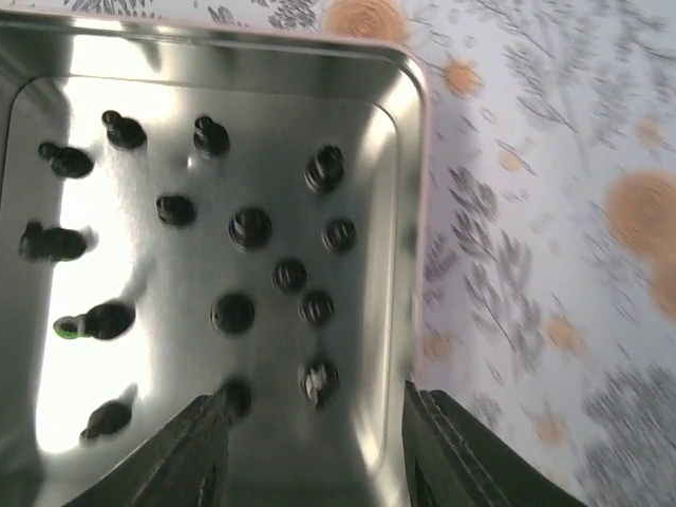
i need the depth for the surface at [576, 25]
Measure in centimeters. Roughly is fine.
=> 24
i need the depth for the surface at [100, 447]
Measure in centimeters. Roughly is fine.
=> 19
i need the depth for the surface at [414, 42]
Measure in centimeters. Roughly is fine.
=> 23
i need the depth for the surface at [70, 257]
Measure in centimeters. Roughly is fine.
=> 19
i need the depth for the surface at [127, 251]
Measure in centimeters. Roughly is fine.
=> 20
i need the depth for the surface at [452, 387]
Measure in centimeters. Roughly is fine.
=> 22
